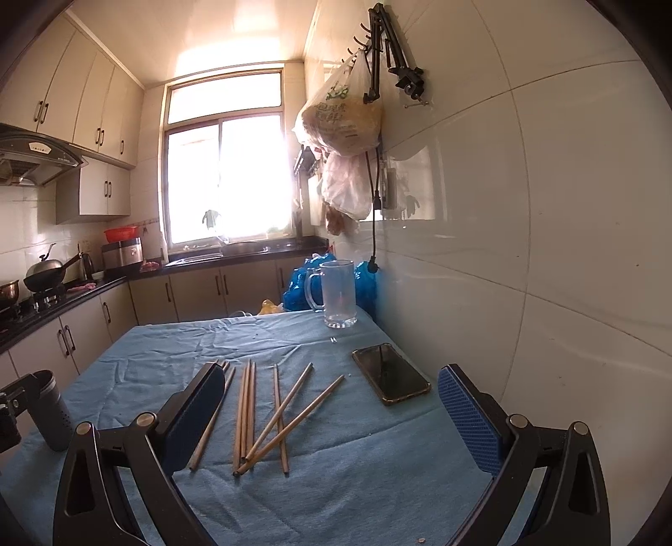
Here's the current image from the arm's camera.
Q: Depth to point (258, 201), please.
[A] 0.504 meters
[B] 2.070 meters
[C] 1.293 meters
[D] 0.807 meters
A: [B]
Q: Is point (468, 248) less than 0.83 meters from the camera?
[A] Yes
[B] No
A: [A]
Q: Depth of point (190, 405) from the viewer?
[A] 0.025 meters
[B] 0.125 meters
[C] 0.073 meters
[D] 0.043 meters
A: [C]
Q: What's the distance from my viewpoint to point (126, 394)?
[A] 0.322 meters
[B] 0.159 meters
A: [A]
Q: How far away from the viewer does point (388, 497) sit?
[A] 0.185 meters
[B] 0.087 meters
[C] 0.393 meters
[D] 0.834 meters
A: [A]
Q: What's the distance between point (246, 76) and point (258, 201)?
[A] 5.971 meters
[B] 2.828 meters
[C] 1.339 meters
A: [C]
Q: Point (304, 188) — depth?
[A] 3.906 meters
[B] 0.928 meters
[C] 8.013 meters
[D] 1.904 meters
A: [D]
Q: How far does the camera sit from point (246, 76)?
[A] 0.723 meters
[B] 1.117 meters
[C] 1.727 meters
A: [C]
